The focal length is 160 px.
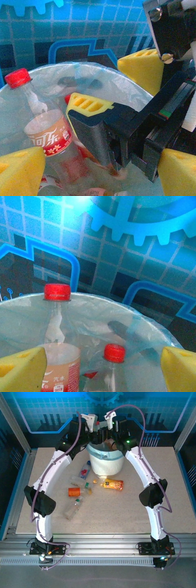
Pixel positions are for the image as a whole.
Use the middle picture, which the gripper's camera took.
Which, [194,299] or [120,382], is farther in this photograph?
[194,299]

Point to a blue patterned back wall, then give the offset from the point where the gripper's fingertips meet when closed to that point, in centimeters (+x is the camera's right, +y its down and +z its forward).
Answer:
[141,245], offset (6.4, -11.1, 15.4)

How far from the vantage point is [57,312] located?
0.638ft

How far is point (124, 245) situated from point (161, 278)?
0.084 m

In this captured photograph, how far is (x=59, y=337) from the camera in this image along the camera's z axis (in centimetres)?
18.8

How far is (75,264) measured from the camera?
30.7 cm

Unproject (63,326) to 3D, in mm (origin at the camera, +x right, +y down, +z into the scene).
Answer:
(-42, 40, 194)

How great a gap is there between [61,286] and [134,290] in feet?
0.537

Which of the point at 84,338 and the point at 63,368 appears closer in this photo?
the point at 63,368

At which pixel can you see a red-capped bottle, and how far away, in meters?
[56,318], 0.194 meters

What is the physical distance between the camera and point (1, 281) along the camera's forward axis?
0.410m

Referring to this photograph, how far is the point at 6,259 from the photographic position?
359 millimetres

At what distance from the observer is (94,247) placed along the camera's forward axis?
0.899 feet

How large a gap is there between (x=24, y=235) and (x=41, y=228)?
0.047 metres

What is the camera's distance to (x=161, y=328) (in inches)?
7.58

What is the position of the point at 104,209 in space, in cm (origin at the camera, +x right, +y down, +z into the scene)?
(1.0, -12.4, 23.4)

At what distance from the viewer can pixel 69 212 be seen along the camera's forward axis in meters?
0.254

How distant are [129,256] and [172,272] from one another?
75 millimetres

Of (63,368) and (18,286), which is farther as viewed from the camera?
(18,286)
